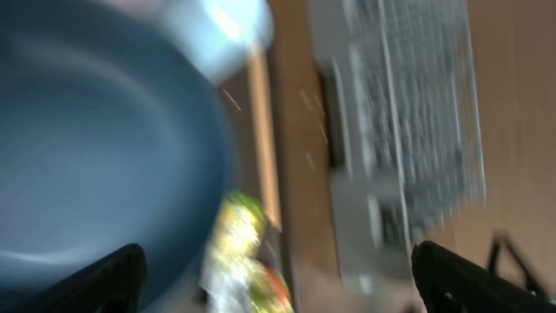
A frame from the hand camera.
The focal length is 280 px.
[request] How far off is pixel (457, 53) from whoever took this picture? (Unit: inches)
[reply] 24.2 inches.
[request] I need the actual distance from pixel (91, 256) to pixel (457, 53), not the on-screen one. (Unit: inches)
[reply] 28.8 inches.
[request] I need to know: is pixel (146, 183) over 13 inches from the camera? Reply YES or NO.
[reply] NO.
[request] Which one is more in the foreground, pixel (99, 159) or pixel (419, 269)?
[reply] Pixel (419, 269).
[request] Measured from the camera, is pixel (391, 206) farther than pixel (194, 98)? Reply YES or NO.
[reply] YES.
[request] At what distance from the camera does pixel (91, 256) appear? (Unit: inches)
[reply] 7.6 inches.
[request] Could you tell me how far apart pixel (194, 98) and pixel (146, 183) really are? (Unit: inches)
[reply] 3.0 inches.
